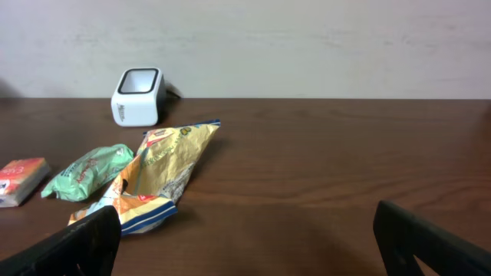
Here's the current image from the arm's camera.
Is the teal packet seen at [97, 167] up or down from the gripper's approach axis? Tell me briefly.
Go down.
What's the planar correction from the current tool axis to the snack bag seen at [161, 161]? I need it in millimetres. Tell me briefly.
Shift 111 millimetres to the left and 97 millimetres down.
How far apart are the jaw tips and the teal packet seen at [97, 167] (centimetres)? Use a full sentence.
The teal packet seen at [97, 167] is located 31.7 centimetres from the end effector's fingertips.
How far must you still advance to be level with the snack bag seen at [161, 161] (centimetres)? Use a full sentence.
Ignoring sideways offset, the snack bag seen at [161, 161] is ahead of the fingertips along the tool axis by 21.7 centimetres.
